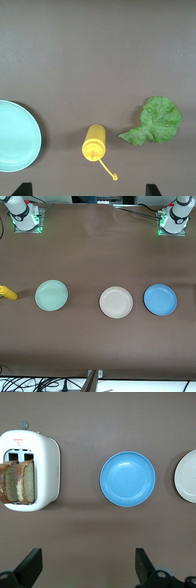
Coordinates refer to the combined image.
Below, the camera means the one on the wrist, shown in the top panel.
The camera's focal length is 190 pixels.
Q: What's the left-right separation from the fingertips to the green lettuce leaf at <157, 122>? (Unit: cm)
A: 15.4 cm right
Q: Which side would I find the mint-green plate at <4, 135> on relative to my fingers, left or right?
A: left
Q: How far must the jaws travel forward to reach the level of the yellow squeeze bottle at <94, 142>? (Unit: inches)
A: 8.6 in
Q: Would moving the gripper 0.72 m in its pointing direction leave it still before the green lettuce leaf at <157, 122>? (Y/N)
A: N
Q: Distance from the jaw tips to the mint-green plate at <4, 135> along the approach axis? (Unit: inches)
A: 14.2 in
